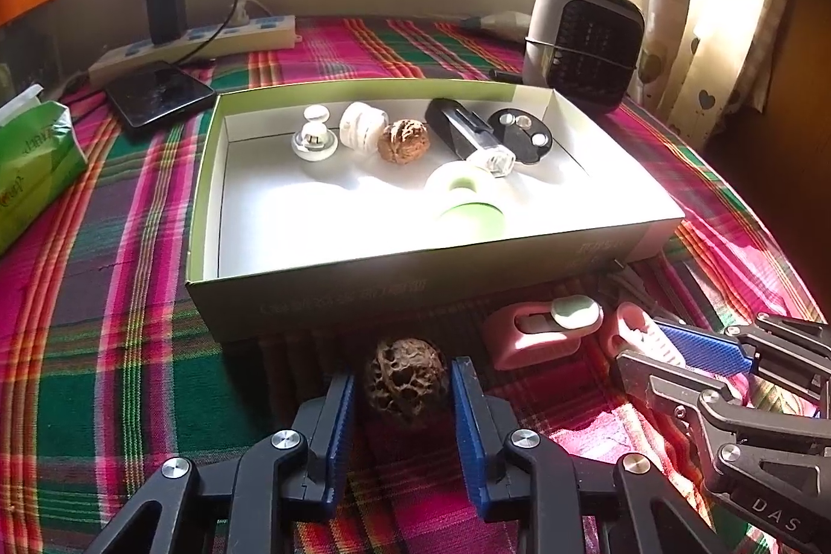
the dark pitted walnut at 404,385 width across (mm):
26
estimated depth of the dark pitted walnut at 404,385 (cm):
11
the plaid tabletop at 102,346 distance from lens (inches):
5
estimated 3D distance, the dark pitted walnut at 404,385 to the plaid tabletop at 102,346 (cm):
13
